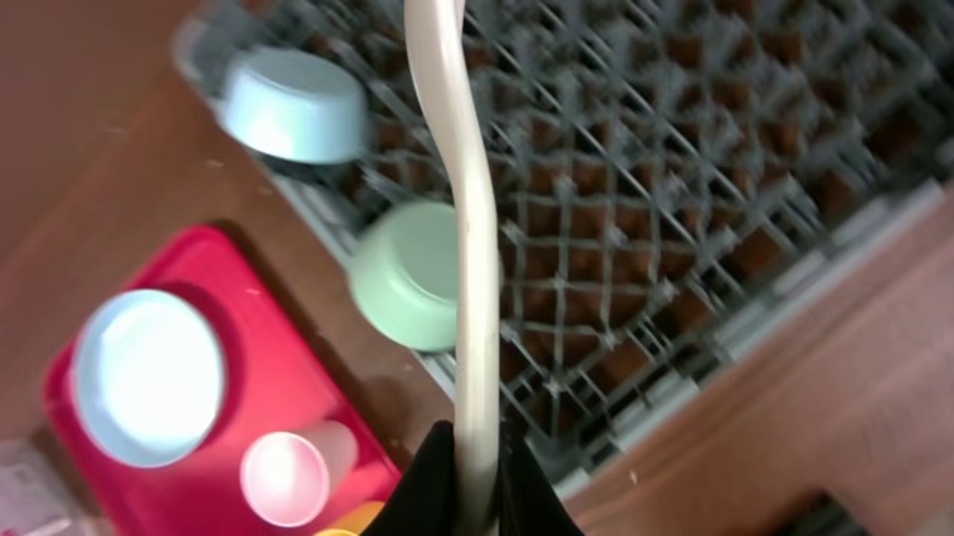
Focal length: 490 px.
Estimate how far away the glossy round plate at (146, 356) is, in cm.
51.8
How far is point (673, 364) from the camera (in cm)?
38.1
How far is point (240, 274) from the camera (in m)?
0.505
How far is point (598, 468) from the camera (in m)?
0.327
